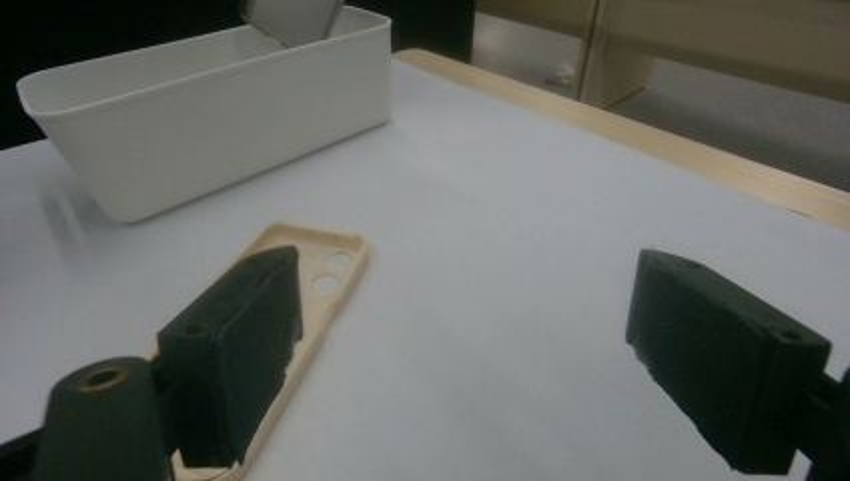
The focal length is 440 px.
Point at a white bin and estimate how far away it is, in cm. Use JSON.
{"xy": [169, 119], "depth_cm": 30.2}
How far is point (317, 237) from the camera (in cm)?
30.7
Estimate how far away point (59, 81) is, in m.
0.321
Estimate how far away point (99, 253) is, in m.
0.306
